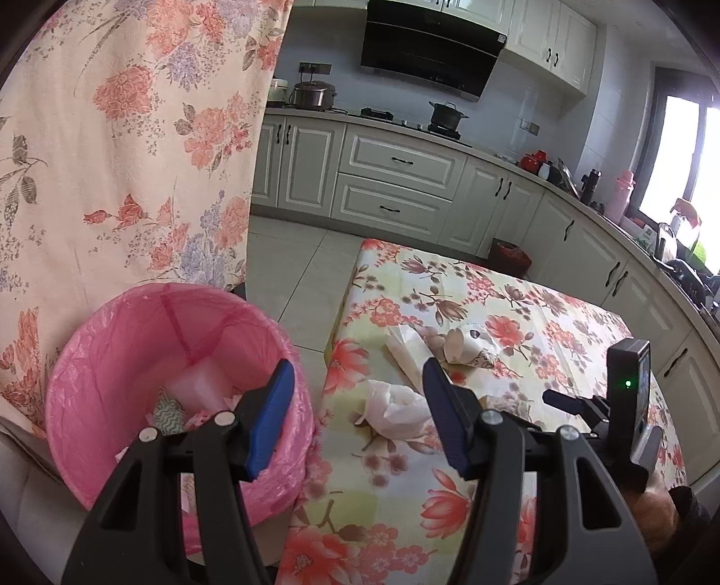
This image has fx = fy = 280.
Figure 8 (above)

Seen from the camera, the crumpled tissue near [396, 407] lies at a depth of 231 millimetres.
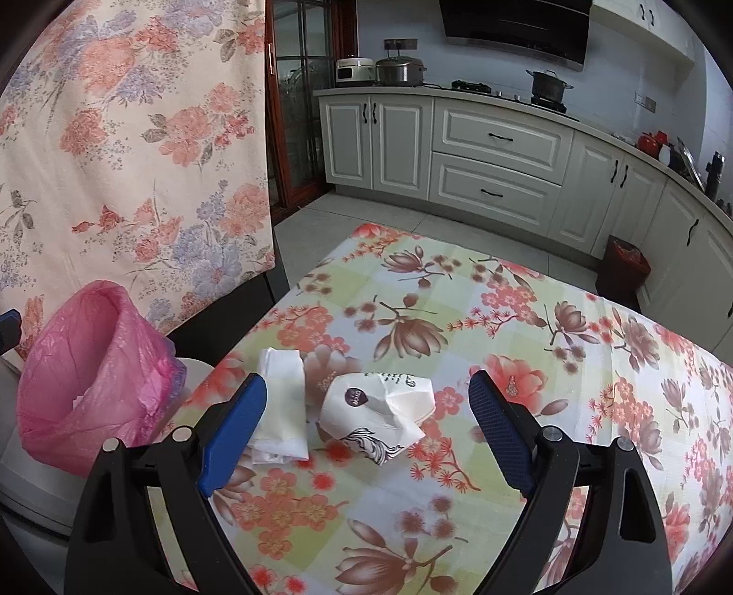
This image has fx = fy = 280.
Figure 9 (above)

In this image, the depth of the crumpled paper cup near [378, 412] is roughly 171 millimetres.
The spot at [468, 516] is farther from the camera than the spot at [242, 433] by 63 millimetres.
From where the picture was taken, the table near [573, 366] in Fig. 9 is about 228 millimetres away.
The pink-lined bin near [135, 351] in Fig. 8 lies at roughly 236 millimetres from the camera.
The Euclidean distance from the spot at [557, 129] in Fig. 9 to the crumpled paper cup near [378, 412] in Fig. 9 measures 1501 millimetres.
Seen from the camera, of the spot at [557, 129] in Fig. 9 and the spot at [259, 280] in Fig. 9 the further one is the spot at [557, 129] in Fig. 9.
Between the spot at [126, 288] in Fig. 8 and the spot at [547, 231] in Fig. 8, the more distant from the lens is the spot at [547, 231] in Fig. 8.
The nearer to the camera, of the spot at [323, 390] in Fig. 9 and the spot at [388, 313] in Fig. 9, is the spot at [323, 390] in Fig. 9.
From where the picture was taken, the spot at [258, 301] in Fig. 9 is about 721 millimetres away.
